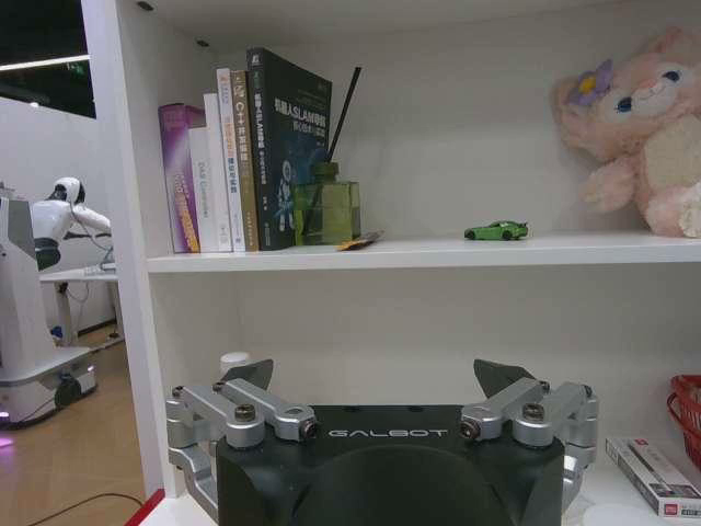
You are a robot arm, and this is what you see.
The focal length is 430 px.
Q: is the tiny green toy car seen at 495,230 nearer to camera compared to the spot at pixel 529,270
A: Yes.
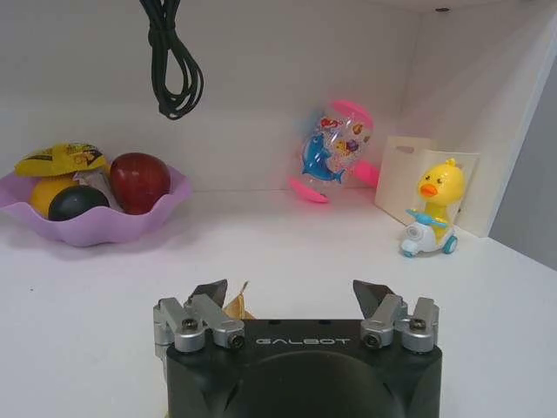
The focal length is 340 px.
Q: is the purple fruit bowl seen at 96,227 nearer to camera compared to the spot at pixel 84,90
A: Yes.
